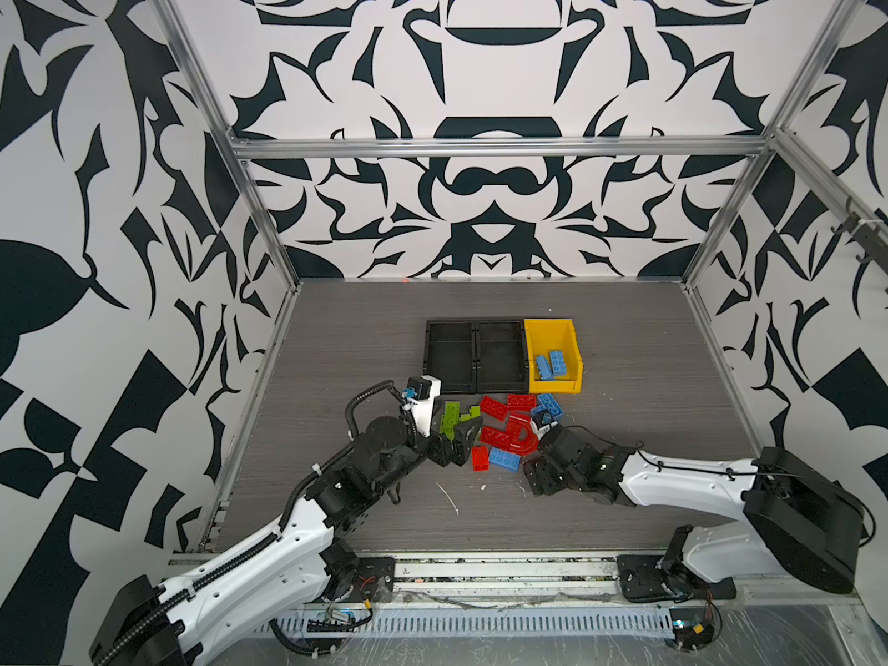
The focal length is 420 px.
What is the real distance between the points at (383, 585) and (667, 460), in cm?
53.1
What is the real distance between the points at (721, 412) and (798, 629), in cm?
41.5
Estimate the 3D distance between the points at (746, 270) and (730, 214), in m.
0.153
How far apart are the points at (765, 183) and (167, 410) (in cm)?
137.2
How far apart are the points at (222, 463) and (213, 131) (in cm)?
72.7
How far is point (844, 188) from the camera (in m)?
0.766
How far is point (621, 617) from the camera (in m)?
0.724
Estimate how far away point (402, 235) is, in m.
1.156
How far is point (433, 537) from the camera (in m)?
0.807
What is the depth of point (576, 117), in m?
0.927
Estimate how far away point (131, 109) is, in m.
0.703
